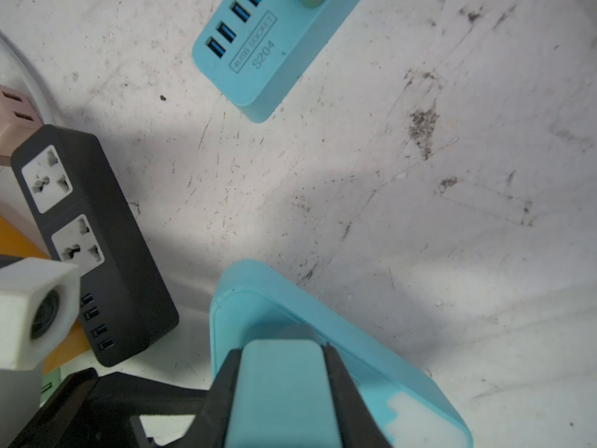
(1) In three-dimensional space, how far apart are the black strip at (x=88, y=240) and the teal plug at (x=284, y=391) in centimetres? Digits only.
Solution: 16.8
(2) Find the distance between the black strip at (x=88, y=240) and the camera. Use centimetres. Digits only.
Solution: 15.9
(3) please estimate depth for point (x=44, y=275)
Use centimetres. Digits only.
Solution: 9.0
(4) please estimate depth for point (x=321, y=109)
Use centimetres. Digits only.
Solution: 16.2
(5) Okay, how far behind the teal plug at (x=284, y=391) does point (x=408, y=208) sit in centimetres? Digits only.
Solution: 9.5
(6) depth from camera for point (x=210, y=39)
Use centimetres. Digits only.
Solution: 13.9
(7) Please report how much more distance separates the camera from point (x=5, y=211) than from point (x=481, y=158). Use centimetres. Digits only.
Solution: 5.1
